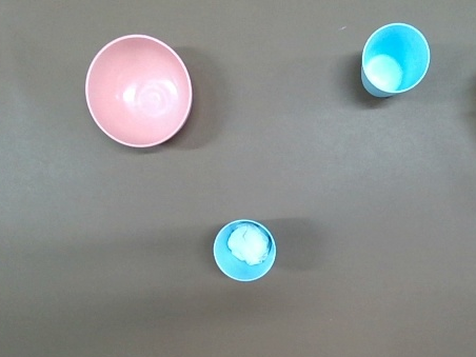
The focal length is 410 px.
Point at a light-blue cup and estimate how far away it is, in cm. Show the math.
Location: (396, 52)
Opposite edges: (395, 23), (395, 94)
Apparent size = 94 - 23 = 71 px
Actual size: about 9.1 cm
Depth = focal length * actual size / apparent size = 410 * 9.1 / 71 = 52.5 cm
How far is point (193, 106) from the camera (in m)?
0.555
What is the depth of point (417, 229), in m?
0.568
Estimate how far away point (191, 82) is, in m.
0.550
